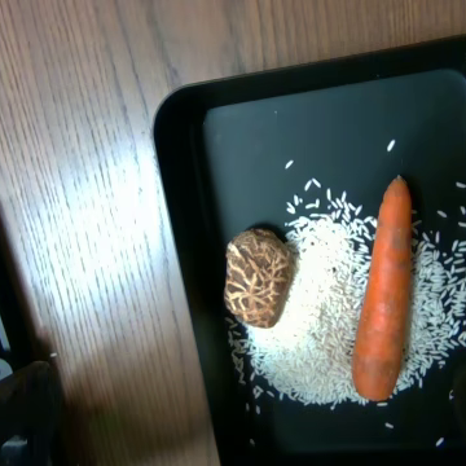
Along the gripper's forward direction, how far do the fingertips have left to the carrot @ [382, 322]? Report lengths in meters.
0.129m

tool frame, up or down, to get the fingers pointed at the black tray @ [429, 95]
Up

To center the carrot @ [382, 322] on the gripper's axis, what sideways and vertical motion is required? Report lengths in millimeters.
Right: 74mm, down: 84mm

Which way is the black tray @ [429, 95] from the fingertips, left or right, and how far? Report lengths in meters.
Right: 0.097m

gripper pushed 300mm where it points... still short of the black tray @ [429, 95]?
No

